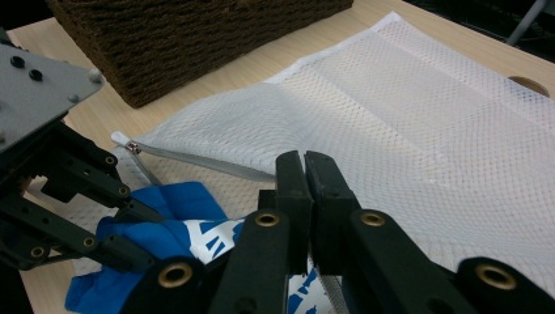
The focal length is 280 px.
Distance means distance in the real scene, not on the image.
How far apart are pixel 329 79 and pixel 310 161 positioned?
0.840 feet

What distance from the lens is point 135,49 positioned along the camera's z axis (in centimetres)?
26.9

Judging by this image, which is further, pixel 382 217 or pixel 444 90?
pixel 444 90

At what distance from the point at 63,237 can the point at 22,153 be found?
0.154 ft

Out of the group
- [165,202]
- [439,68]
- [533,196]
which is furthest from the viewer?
[439,68]

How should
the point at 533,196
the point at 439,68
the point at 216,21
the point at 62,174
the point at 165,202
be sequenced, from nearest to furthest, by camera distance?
1. the point at 62,174
2. the point at 165,202
3. the point at 533,196
4. the point at 216,21
5. the point at 439,68

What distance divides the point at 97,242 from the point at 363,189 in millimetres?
201

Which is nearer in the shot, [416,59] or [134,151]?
[134,151]

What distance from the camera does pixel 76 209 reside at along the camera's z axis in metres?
0.236

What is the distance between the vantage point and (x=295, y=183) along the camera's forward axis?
0.282 ft

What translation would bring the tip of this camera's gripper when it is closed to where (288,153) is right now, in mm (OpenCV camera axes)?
(-4, -10, 6)

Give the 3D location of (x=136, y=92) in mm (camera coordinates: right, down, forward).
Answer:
(-145, -68, 295)

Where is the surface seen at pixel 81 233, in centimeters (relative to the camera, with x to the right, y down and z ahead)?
(-10.4, 4.1, 15.1)

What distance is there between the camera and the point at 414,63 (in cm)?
36.1

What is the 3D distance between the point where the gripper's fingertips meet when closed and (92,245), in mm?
122

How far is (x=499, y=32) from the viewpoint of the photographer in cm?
168.1

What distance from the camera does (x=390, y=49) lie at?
1.241ft

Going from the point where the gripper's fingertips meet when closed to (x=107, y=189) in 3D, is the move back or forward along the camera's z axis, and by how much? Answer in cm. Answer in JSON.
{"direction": "forward", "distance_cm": 6.4}

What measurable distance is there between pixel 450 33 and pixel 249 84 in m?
0.307

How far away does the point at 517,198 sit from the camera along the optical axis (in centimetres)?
25.0

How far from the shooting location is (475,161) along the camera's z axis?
0.898 ft

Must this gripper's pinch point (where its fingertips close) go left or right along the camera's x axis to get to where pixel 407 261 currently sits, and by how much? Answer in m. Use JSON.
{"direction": "right", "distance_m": 0.018}

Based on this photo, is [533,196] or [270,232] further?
[533,196]

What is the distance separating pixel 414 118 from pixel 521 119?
0.392 feet

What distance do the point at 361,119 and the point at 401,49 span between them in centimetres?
15.2

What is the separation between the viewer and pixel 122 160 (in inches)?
9.97

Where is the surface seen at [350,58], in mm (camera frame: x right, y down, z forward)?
(95, -127, 362)
